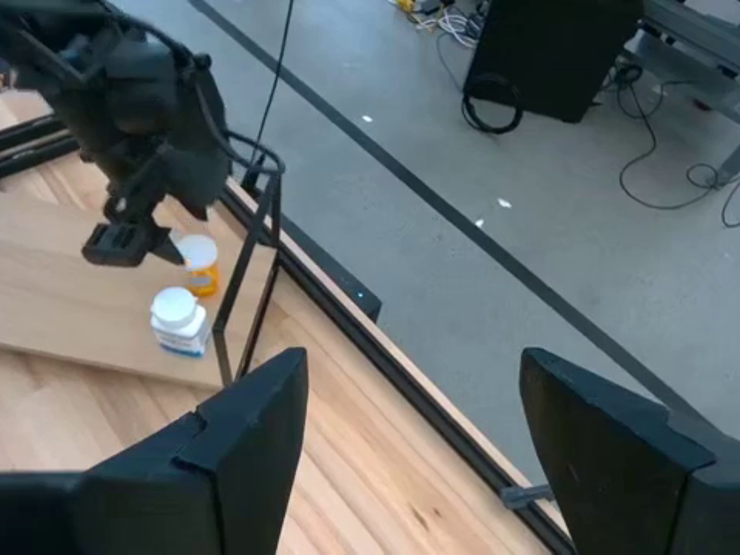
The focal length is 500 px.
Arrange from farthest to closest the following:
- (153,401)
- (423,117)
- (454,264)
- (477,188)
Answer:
1. (423,117)
2. (477,188)
3. (454,264)
4. (153,401)

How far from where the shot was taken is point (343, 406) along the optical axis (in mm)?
591

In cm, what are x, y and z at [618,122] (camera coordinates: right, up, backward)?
(126.6, 78.7, -253.2)

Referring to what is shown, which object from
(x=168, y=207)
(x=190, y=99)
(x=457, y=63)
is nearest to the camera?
(x=190, y=99)

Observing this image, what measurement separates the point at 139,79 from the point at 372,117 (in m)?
2.015

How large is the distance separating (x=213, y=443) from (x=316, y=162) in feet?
6.788

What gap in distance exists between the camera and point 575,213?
2107 mm

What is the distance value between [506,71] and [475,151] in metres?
0.404

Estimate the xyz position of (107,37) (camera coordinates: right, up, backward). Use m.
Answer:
(-0.191, 0.175, -0.363)

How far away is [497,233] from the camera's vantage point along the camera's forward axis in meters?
1.977

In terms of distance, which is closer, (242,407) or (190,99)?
(242,407)

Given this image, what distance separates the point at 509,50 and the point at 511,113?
304mm

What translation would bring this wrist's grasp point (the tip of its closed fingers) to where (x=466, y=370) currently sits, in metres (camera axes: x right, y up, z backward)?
(0.299, -0.281, -1.502)

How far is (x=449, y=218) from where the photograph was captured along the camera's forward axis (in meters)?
1.989

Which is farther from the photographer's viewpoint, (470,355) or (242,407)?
(470,355)

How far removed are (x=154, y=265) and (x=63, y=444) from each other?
21.8 cm

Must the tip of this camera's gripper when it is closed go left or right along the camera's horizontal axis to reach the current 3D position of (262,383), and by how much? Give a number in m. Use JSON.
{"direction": "left", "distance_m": 0.029}

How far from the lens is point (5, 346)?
0.530 m

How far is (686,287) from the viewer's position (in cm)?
196.3

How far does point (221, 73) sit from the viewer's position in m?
2.311

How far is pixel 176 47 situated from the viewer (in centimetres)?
36.1

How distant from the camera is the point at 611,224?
82.75 inches

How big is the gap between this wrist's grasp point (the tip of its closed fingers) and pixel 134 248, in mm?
386

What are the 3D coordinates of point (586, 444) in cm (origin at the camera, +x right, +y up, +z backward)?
(3.5, -2.7, -8.0)

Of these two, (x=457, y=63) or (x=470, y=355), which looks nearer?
(x=470, y=355)

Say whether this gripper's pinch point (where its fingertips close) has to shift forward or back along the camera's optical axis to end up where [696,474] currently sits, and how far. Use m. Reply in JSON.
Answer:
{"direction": "back", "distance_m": 0.051}

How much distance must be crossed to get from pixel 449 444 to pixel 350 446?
116 mm
